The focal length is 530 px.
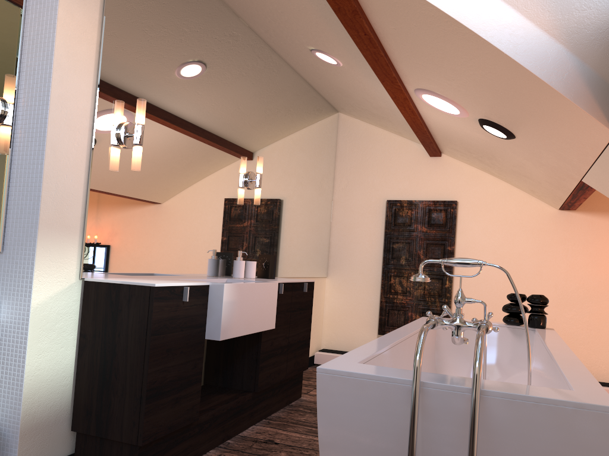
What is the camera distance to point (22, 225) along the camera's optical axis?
205 centimetres

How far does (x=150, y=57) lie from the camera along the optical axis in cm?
258

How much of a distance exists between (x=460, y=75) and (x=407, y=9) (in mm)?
565

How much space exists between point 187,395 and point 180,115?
145cm

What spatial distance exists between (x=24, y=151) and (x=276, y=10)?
1.59m

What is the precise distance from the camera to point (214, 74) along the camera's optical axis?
3129 millimetres

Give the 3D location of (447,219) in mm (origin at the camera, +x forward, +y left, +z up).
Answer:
(4785, -1299, 270)

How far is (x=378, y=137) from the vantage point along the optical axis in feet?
16.9

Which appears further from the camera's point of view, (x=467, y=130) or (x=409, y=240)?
(x=409, y=240)

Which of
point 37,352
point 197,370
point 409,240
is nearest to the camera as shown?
point 37,352

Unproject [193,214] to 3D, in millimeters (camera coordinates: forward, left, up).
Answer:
(2975, 626, 198)

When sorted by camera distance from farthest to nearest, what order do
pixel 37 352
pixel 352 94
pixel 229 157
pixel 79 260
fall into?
1. pixel 352 94
2. pixel 229 157
3. pixel 79 260
4. pixel 37 352

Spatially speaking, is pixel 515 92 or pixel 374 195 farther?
pixel 374 195

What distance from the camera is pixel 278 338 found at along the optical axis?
3283 mm

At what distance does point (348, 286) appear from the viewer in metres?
5.15

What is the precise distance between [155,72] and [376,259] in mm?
2994

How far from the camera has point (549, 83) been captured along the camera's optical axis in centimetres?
203

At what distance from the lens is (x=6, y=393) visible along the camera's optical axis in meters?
2.04

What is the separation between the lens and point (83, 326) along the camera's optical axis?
7.30ft

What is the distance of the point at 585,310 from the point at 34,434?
413 centimetres

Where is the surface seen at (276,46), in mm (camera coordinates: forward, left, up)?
(3738, 200, 1443)

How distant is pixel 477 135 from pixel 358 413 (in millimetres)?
2513

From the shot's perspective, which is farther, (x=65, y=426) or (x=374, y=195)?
(x=374, y=195)
